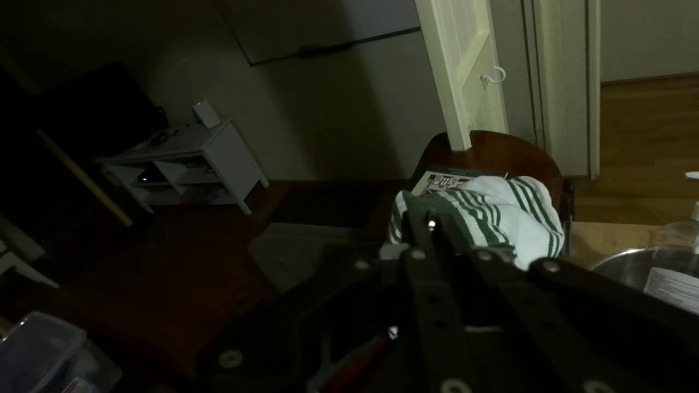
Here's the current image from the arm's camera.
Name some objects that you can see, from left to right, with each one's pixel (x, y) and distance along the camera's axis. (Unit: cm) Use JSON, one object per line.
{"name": "clear plastic container", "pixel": [43, 353], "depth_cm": 164.1}
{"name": "black television", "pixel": [104, 111], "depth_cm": 293.0}
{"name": "white tv stand", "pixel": [197, 164], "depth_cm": 292.8}
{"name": "white speaker", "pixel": [204, 111], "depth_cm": 276.0}
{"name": "book", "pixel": [427, 179], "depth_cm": 78.2}
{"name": "white door", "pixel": [458, 37], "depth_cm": 77.3}
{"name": "metal bowl", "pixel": [631, 267], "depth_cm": 54.8}

